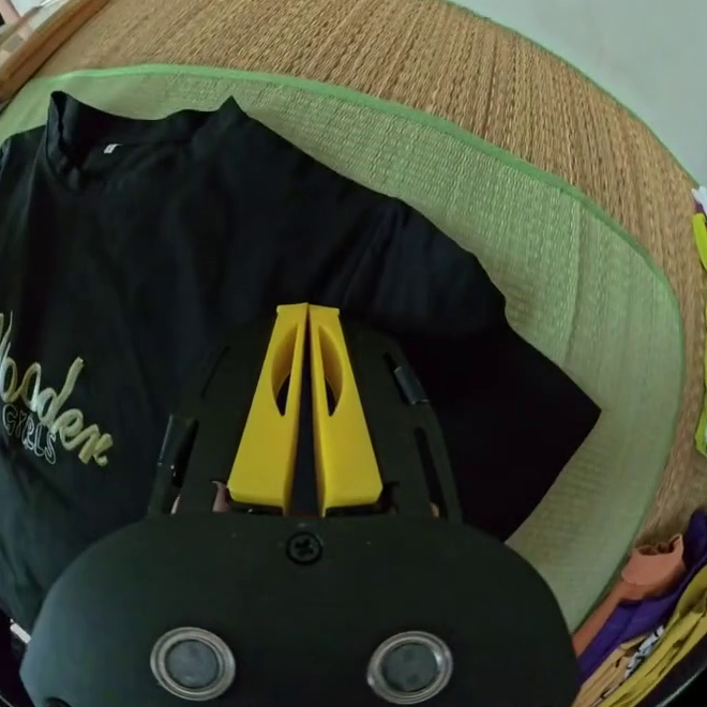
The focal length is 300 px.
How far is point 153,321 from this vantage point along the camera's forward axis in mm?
235

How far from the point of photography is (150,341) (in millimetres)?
233

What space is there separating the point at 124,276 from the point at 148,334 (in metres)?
0.067

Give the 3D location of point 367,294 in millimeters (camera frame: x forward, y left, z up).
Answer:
(239, -12, 47)

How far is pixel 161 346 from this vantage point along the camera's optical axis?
0.235 metres

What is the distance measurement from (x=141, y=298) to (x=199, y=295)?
0.221 feet

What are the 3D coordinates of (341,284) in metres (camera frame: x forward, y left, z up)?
(0.244, 0.010, 0.057)

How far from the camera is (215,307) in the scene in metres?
0.232

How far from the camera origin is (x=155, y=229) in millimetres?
234

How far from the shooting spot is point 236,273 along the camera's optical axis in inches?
9.29

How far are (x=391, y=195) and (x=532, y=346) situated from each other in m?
0.171

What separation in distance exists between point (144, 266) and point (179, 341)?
0.086 m

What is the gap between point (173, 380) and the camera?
228mm

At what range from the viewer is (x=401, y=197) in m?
0.224

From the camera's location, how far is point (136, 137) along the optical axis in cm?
23.0

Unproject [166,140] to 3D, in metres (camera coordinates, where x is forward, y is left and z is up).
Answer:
(0.234, 0.200, 0.231)

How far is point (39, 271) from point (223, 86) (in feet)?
0.998

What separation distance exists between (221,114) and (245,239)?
160 mm
